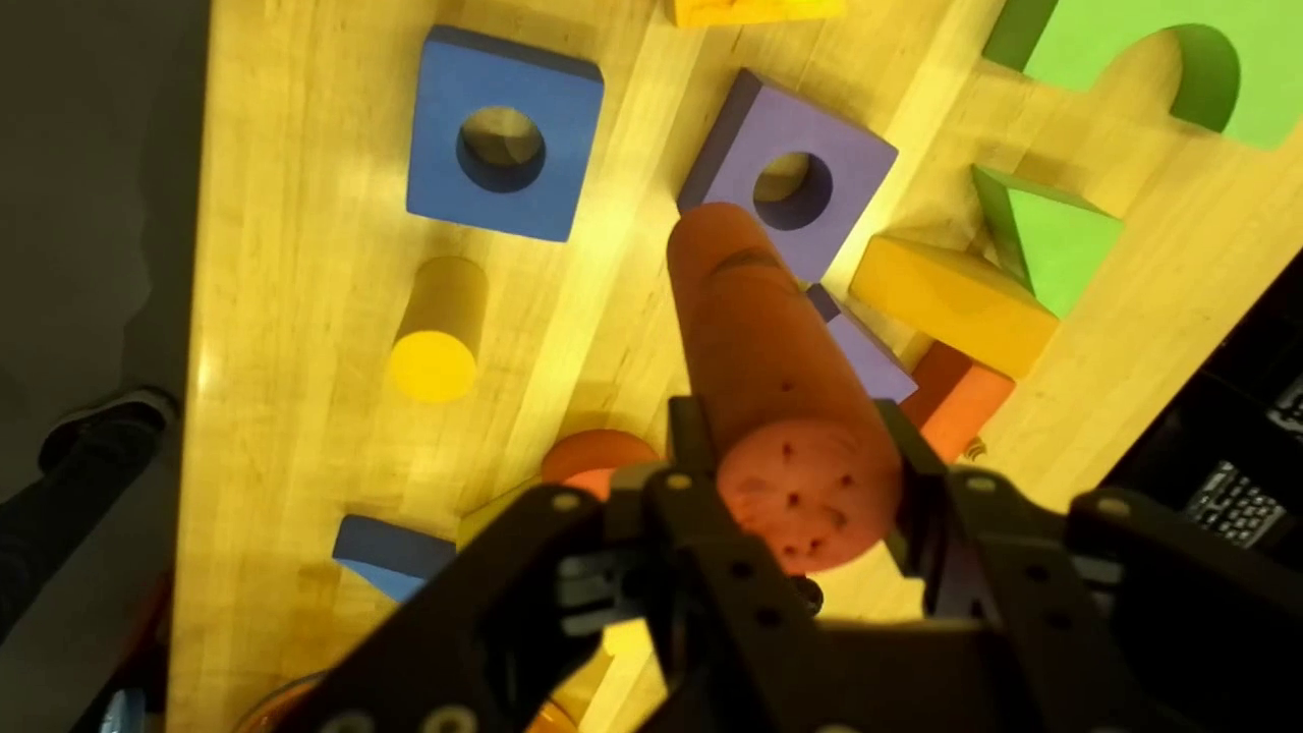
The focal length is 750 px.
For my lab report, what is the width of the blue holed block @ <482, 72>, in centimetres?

I'd say 7.4 centimetres.

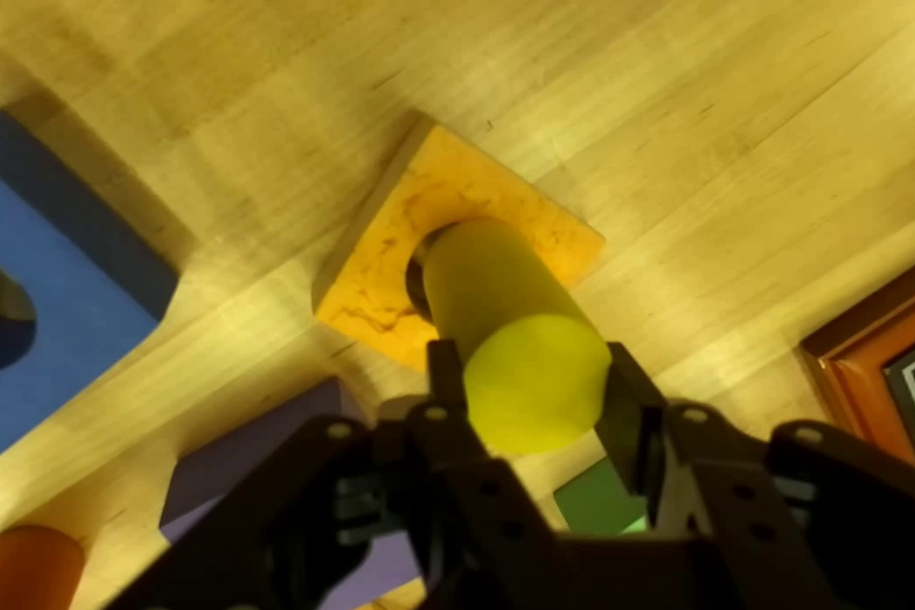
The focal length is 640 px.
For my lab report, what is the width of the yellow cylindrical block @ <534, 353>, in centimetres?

I'd say 3.1 centimetres.

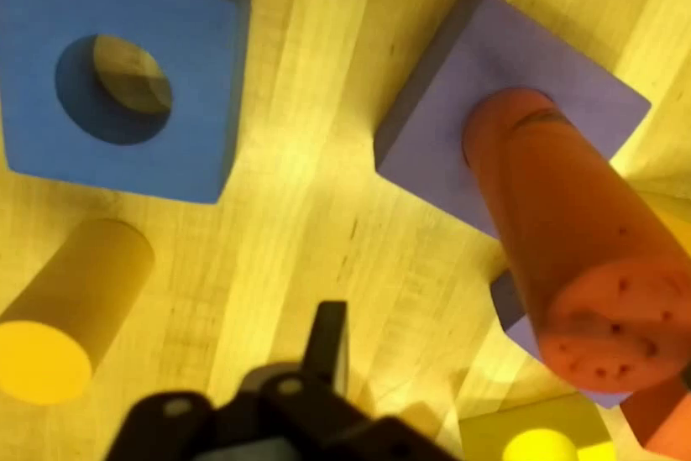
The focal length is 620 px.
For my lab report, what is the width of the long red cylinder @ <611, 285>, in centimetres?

I'd say 3.5 centimetres.

